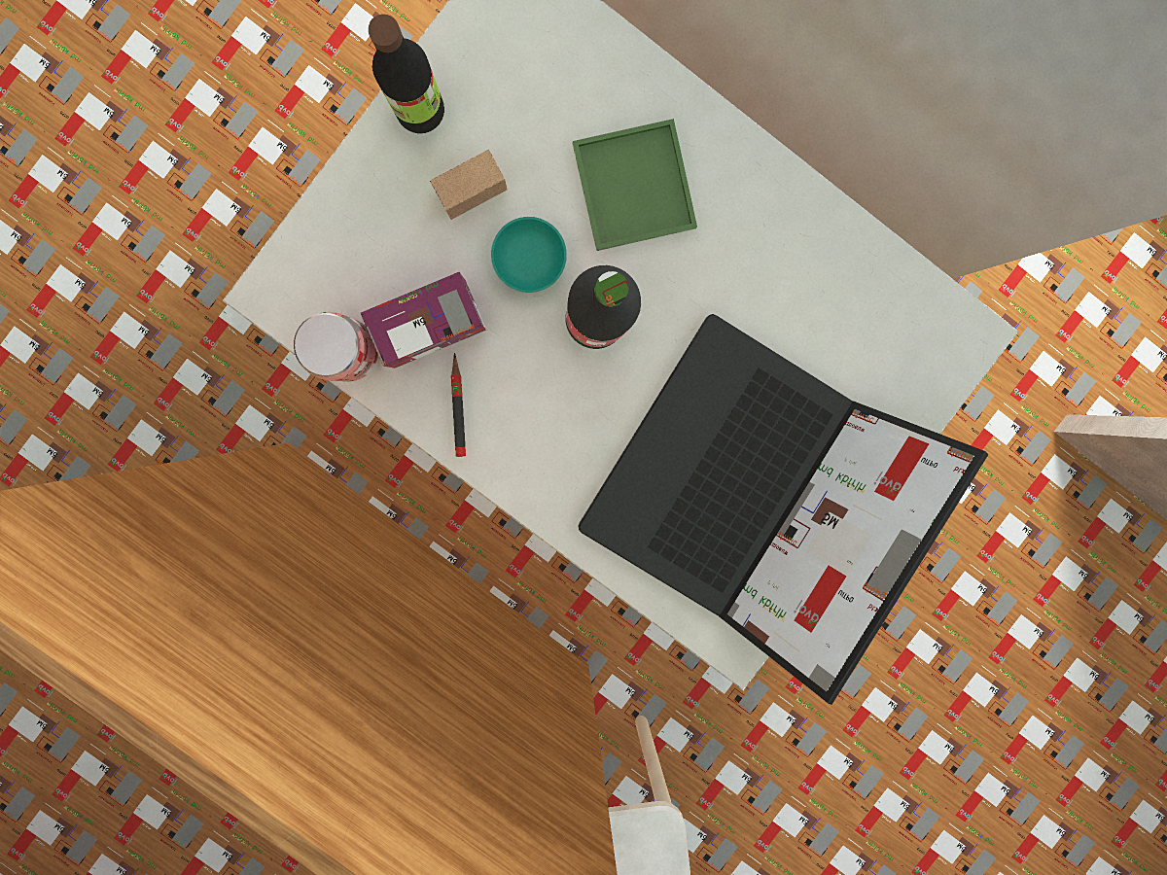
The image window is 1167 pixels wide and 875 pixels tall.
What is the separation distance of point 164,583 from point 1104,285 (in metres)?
2.002

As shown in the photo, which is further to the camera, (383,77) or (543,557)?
(543,557)

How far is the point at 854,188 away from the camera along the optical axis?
1.483 m

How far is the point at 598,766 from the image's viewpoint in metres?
1.432

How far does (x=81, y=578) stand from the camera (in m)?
0.886

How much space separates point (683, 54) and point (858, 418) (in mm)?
748

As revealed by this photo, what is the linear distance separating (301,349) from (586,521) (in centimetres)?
39.4

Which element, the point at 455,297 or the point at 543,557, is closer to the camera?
the point at 455,297

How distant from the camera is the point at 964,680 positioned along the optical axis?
6.659ft

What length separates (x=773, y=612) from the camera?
105.0 centimetres

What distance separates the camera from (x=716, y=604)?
1.107 metres

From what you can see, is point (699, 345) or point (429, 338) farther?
point (699, 345)

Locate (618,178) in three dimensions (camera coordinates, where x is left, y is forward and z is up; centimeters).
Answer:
(-4.3, 108.9, 32.0)

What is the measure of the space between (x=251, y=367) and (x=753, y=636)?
134.6 centimetres

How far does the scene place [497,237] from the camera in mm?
1069

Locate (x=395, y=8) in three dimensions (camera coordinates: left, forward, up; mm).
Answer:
(410, 1919, 935)

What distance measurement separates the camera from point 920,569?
2.015 metres
